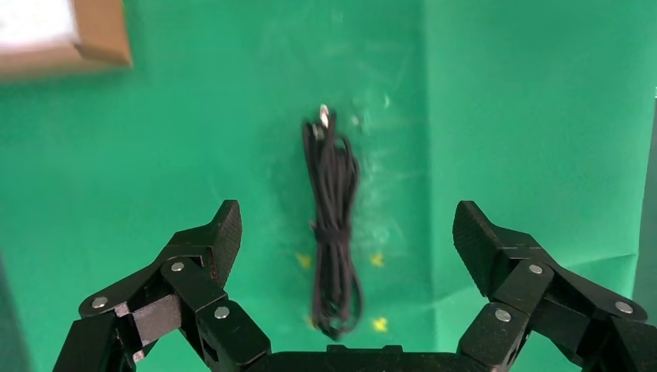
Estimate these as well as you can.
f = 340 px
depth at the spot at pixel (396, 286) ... 0.284 metres.
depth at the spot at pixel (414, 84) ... 0.248 metres.
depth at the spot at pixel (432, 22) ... 0.240 metres.
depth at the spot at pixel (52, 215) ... 0.309 metres.
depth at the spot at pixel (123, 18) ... 0.264 metres.
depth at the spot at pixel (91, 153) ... 0.292 metres.
